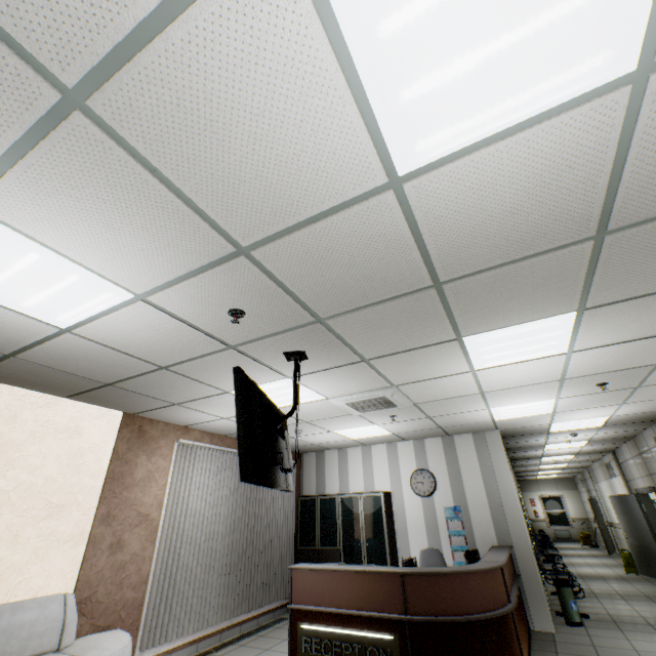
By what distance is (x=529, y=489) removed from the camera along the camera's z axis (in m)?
20.6

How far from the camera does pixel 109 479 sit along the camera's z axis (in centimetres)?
467

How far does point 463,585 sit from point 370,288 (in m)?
3.83

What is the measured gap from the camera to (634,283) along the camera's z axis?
98.5 inches

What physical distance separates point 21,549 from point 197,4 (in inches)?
212

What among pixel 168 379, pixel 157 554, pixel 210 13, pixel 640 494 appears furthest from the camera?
pixel 640 494

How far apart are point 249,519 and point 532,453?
29.3 feet

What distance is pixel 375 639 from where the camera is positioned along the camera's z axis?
382 cm

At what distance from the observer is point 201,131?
56.1 inches

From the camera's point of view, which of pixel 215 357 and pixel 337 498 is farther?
pixel 337 498

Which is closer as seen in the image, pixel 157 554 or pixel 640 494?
pixel 157 554

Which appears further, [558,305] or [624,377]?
[624,377]

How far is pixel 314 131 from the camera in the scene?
1438 mm

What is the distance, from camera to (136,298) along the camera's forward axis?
251cm

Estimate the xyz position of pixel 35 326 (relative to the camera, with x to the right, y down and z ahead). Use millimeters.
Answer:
(-2495, -13, 2797)

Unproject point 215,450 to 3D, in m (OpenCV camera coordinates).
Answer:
(-2.17, 2.36, 6.33)

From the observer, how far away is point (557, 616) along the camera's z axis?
621 centimetres

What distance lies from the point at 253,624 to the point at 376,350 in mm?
6387

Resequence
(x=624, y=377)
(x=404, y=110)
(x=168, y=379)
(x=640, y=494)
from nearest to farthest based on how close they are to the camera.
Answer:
(x=404, y=110) → (x=168, y=379) → (x=624, y=377) → (x=640, y=494)

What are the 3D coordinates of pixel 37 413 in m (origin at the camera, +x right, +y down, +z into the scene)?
(-3.69, 1.09, 4.16)

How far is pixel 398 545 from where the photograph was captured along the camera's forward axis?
23.2 ft

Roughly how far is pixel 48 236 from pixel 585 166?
2.94 m

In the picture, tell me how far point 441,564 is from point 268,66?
7.49m
